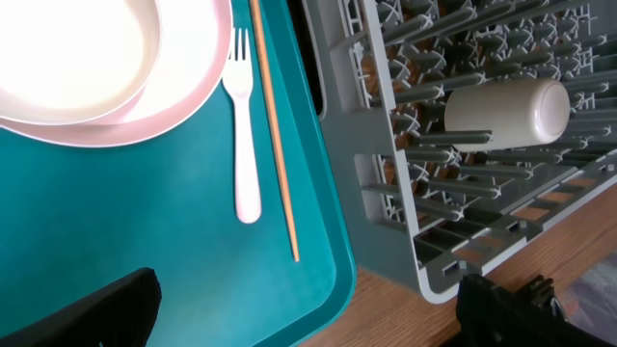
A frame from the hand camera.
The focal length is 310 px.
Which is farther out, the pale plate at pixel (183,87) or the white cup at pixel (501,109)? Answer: white cup
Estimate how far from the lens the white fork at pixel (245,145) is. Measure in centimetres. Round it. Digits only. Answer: 26
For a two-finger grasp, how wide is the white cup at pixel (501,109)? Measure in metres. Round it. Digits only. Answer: 0.06
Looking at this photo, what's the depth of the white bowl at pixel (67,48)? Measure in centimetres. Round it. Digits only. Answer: 21
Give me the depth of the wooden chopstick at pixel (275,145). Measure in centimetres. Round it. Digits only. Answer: 28
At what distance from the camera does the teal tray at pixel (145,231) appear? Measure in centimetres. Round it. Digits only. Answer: 24
